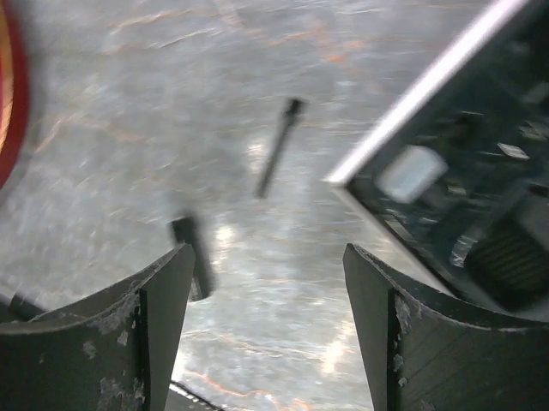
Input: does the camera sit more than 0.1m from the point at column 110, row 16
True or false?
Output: True.
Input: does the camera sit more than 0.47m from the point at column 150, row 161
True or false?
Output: False.
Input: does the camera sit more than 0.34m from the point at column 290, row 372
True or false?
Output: False.
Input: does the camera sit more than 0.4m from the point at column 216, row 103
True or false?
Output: False.
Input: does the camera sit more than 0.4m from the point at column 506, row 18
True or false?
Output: False.
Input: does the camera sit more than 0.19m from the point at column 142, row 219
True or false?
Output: True.
